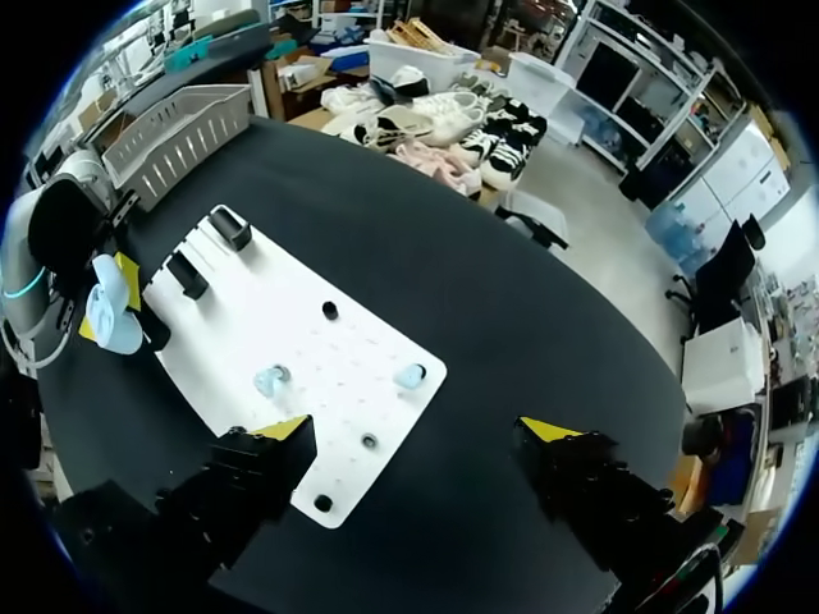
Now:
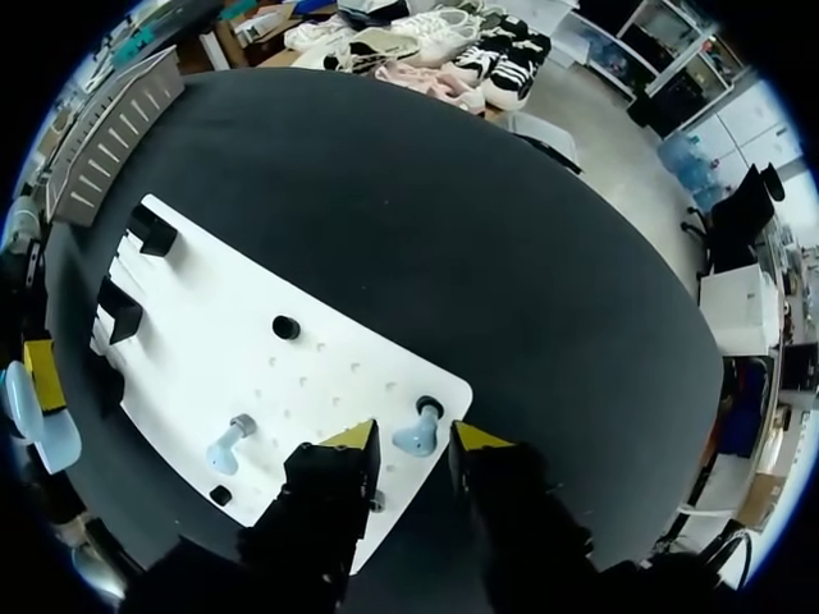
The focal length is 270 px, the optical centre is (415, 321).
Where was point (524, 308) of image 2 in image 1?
[487, 323]
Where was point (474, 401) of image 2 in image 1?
[447, 375]
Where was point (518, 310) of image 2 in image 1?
[483, 323]
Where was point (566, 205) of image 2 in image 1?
[525, 259]
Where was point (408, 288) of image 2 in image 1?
[411, 300]
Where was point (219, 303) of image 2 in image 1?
[279, 289]
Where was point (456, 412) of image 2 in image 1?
[435, 381]
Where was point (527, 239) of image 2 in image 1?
[493, 279]
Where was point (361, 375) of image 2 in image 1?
[375, 348]
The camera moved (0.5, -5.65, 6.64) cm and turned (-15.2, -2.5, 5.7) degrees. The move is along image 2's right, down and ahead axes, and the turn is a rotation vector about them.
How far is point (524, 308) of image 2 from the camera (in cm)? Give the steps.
Match in image 1: (487, 323)
Lens distortion: small
With the camera's turn undone = (487, 323) rotated by (15.2, 2.5, -5.7) degrees = (499, 241)
Disparity in y = 241 − 308 = -67 px
Pixels from centre = 241 − 321 = -80 px
Depth = (focal length × move down − pixels from centre × move ahead) / disparity = (270 × (-5.65) − (-80) × 6.64) / (-67) = (-1525.5 − (-531.2)) / (-67) = -994.3 / (-67) = 14.8 cm
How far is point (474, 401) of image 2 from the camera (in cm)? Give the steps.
Match in image 1: (447, 375)
Lens distortion: small
With the camera's turn undone = (447, 375) rotated by (15.2, 2.5, -5.7) degrees = (460, 299)
Disparity in y = 299 − 401 = -102 px
Pixels from centre = 299 − 321 = -22 px
Depth = (focal length × move down − pixels from centre × move ahead) / disparity = (270 × (-5.65) − (-22) × 6.64) / (-102) = (-1525.5 − (-146.08)) / (-102) = -1379.42 / (-102) = 13.5 cm
